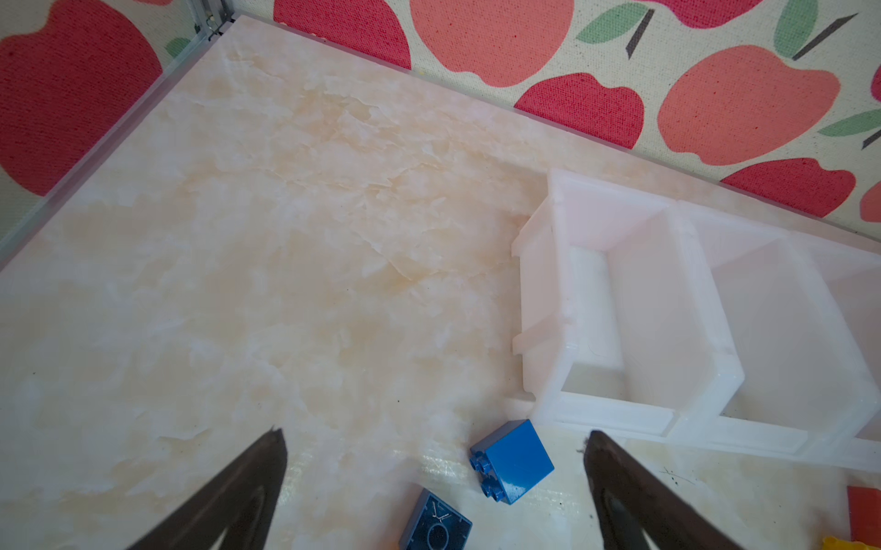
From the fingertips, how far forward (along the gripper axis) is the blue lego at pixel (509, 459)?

2.5 in in the pointing direction.

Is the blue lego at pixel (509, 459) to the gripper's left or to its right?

From what I can see, right.

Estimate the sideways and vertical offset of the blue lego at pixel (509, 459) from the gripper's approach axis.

It's 2.0 in to the right and 4.1 in down.

